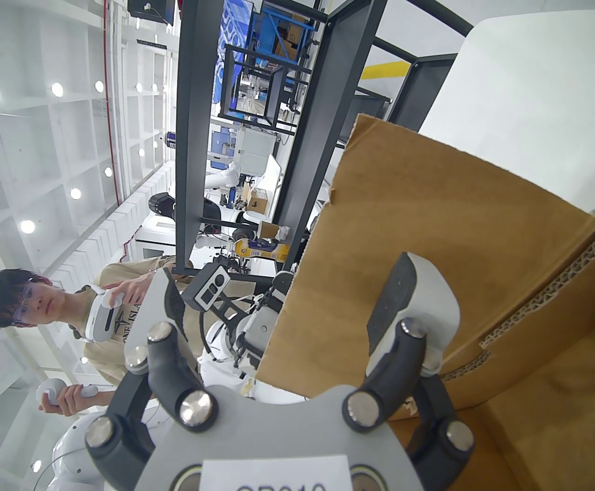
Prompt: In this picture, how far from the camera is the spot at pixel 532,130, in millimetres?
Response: 238mm

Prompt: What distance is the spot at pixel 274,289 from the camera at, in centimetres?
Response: 30.0cm

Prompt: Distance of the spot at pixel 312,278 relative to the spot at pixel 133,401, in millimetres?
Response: 98mm

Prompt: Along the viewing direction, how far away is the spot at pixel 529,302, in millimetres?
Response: 118mm

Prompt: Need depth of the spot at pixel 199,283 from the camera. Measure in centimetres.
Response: 30.1cm

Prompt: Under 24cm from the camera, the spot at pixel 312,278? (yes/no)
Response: yes

